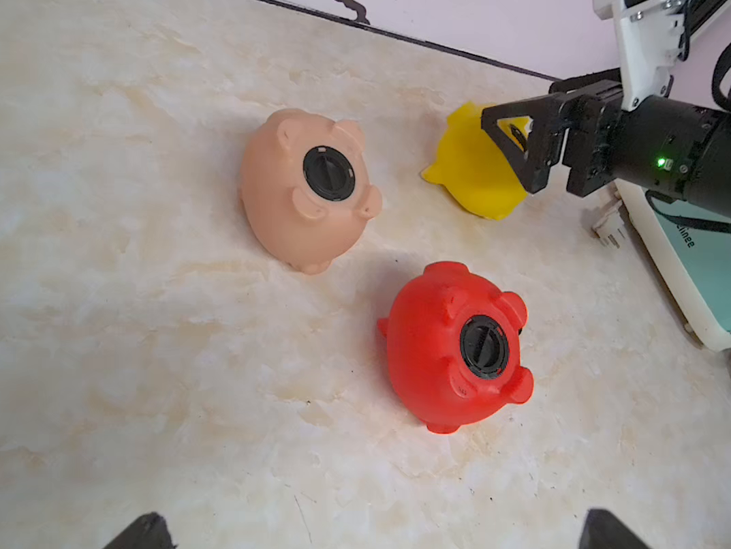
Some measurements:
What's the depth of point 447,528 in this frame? 13.8 inches
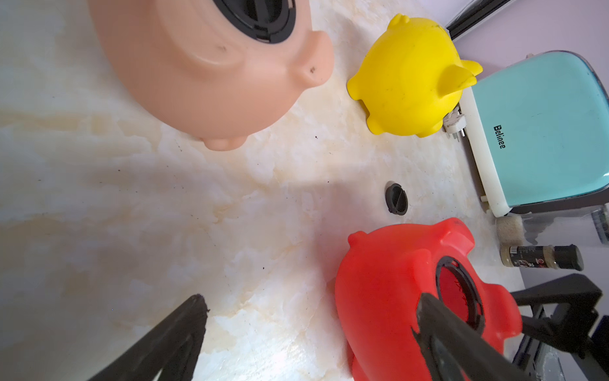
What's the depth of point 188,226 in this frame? 5.6 inches
